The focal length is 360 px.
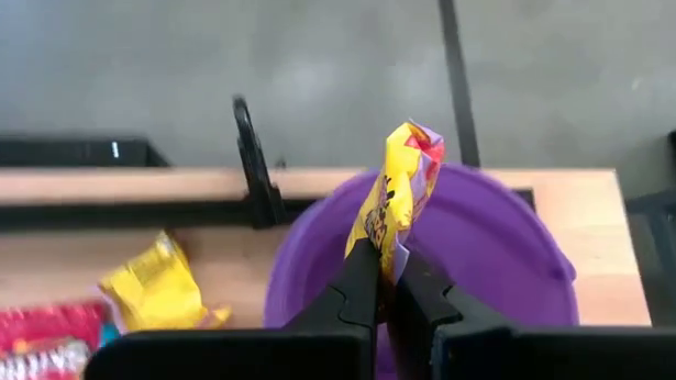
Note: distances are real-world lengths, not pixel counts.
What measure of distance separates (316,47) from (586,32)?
4.103 feet

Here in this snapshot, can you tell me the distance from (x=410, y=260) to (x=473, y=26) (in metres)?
1.637

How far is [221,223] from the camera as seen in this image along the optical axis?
26.1 centimetres

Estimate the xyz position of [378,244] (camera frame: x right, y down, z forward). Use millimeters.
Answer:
(11, 14, 92)

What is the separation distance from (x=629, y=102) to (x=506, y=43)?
619 millimetres

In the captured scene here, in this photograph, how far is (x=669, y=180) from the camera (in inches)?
57.09

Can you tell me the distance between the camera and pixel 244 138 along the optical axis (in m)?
0.242

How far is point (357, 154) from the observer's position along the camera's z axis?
1.231m

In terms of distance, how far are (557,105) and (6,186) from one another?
66.27 inches

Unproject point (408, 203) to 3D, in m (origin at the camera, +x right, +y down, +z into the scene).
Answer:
(0.017, 0.003, 0.086)

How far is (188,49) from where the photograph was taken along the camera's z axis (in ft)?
4.020

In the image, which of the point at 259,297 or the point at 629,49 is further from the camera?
the point at 629,49

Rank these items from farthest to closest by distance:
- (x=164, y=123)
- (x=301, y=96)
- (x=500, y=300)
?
(x=301, y=96) > (x=164, y=123) > (x=500, y=300)

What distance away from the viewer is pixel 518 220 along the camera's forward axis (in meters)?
0.185

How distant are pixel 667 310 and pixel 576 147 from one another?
2.127 ft

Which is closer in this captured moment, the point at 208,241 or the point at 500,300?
the point at 500,300

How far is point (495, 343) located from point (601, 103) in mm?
1868

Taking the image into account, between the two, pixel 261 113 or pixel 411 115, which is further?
pixel 411 115

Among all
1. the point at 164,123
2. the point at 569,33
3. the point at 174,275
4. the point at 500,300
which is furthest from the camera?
the point at 569,33

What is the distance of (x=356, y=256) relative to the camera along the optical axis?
90 mm

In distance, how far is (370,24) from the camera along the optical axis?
4.513 ft

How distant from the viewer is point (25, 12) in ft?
3.819

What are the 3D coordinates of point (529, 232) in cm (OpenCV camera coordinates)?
(10.0, 2.2, 18.3)
